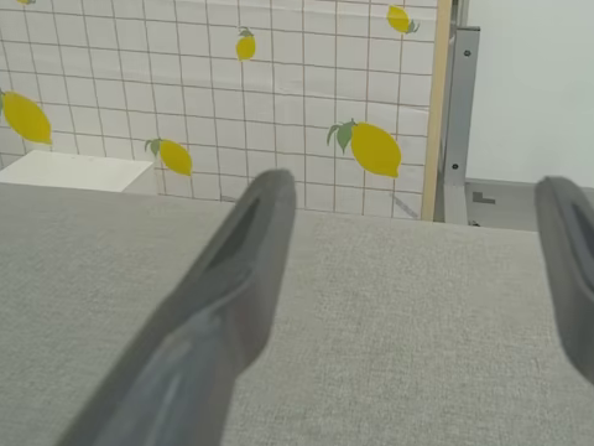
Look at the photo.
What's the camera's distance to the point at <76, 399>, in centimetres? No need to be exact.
32 cm
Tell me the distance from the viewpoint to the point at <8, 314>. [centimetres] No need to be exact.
38 cm
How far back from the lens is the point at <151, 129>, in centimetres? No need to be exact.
104 cm
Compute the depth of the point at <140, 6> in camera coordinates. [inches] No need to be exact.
37 in
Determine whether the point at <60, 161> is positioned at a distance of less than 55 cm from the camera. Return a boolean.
false
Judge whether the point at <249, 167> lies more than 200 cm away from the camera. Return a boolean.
false
